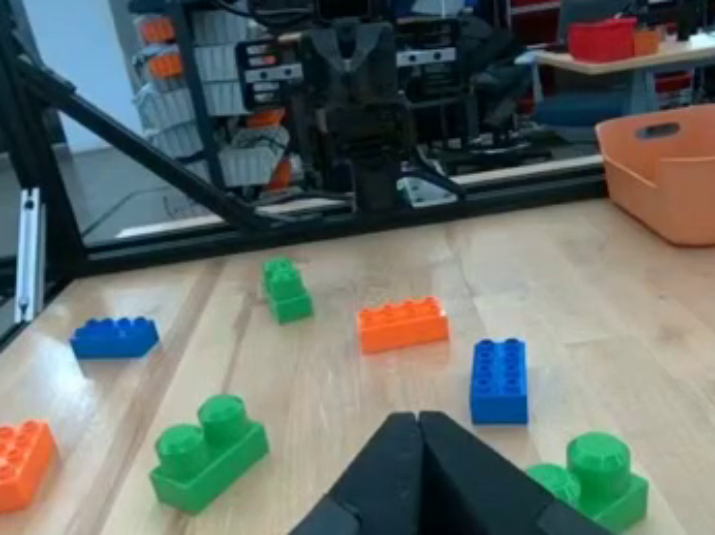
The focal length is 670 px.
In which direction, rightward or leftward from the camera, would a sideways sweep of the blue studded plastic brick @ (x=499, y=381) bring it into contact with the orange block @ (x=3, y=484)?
leftward
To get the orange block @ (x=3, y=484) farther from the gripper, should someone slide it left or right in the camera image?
left
